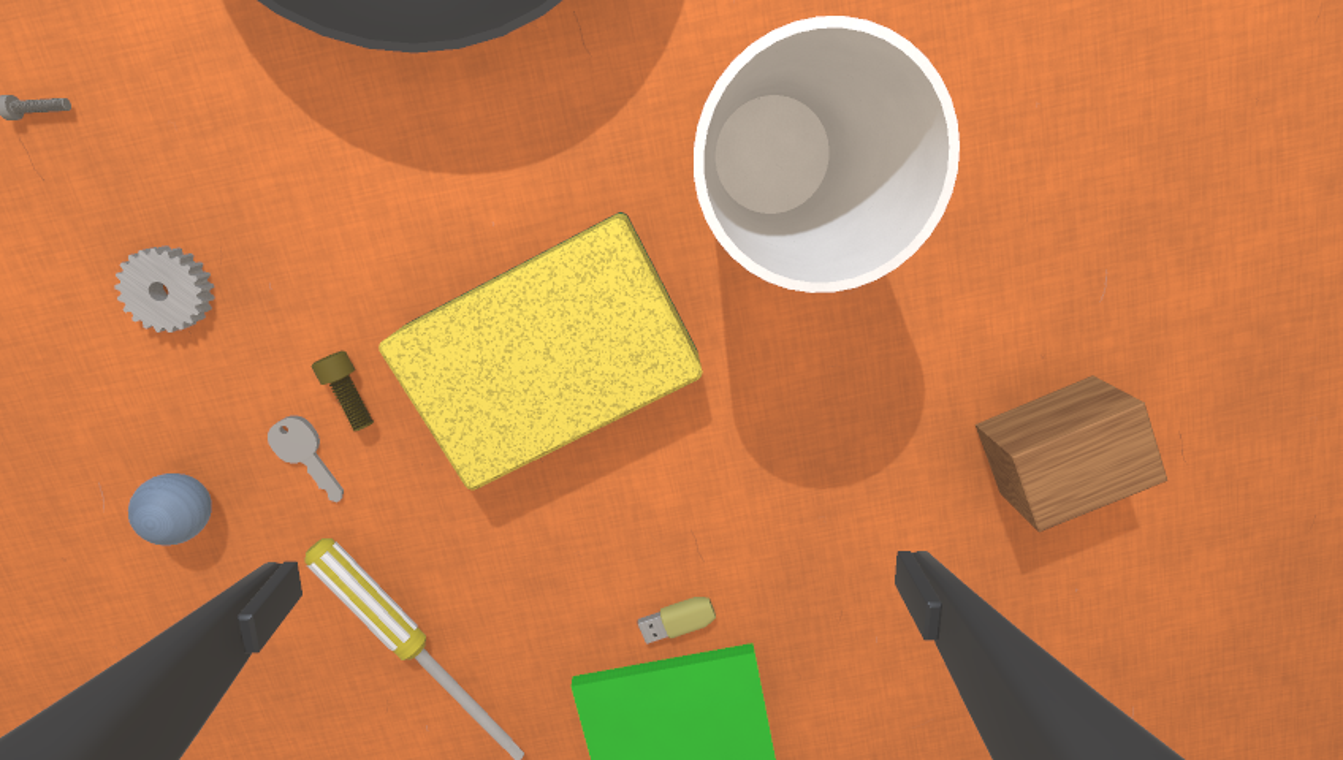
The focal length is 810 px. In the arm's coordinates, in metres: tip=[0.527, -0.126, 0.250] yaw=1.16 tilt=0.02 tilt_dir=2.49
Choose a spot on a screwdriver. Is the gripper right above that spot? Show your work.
Screwdriver: at (391, 626)
Where the gripper would land: (630, 318)
Error right in the picture ≈ -0.116 m
Error up in the picture ≈ -0.149 m
Picture right, in the arm's axes = (cos(yaw), sin(yaw)) = (cos(1.16), sin(1.16)) = (0.399, 0.917)
Picture up, in the arm's axes = (-sin(yaw), cos(yaw)) = (-0.917, 0.399)
Move = error right · picture right + error up · picture up = -0.116 · (0.399, 0.917) + (-0.149) · (-0.917, 0.399) = (0.090, -0.166) m
Goal = tip + move = (0.527, -0.126) + (0.090, -0.166) = (0.617, -0.292) m
Length of the move = √(0.090² + (-0.166)²) = 0.189 m
Lined up (within 0.02 m)? 0.189 ≥ 0.02, so no
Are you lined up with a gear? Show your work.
Gear: at (151, 293)
Where the gripper would land: (630, 318)
Error right in the picture ≈ -0.201 m
Error up in the picture ≈ 0.008 m
Picture right, in the arm's axes = (cos(yaw), sin(yaw)) = (cos(1.16), sin(1.16)) = (0.399, 0.917)
Picture up, in the arm's axes = (-sin(yaw), cos(yaw)) = (-0.917, 0.399)
Move = error right · picture right + error up · picture up = -0.201 · (0.399, 0.917) + 0.008 · (-0.917, 0.399) = (-0.088, -0.181) m
Goal = tip + move = (0.527, -0.126) + (-0.088, -0.181) = (0.439, -0.307) m
Length of the move = √((-0.088)² + (-0.181)²) = 0.201 m
Lined up (within 0.02 m)? 0.201 ≥ 0.02, so no
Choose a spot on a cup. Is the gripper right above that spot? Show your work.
Cup: at (825, 154)
Where the gripper would land: (630, 318)
Error right in the picture ≈ 0.082 m
Error up in the picture ≈ 0.061 m
Picture right, in the arm's axes = (cos(yaw), sin(yaw)) = (cos(1.16), sin(1.16)) = (0.399, 0.917)
Picture up, in the arm's axes = (-sin(yaw), cos(yaw)) = (-0.917, 0.399)
Move = error right · picture right + error up · picture up = 0.082 · (0.399, 0.917) + 0.061 · (-0.917, 0.399) = (-0.023, 0.100) m
Goal = tip + move = (0.527, -0.126) + (-0.023, 0.100) = (0.504, -0.026) m
Length of the move = √((-0.023)² + 0.100²) = 0.103 m
Lined up (within 0.02 m)? 0.103 ≥ 0.02, so no
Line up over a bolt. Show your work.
Bolt: at (342, 387)
Where the gripper would land: (630, 318)
Error right in the picture ≈ -0.126 m
Error up in the picture ≈ -0.033 m
Picture right, in the arm's axes = (cos(yaw), sin(yaw)) = (cos(1.16), sin(1.16)) = (0.399, 0.917)
Picture up, in the arm's axes = (-sin(yaw), cos(yaw)) = (-0.917, 0.399)
Move = error right · picture right + error up · picture up = -0.126 · (0.399, 0.917) + (-0.033) · (-0.917, 0.399) = (-0.020, -0.129) m
Goal = tip + move = (0.527, -0.126) + (-0.020, -0.129) = (0.507, -0.255) m
Length of the move = √((-0.020)² + (-0.129)²) = 0.131 m
Lined up to begin with (within 0.02 m)? 0.131 ≥ 0.02, so no
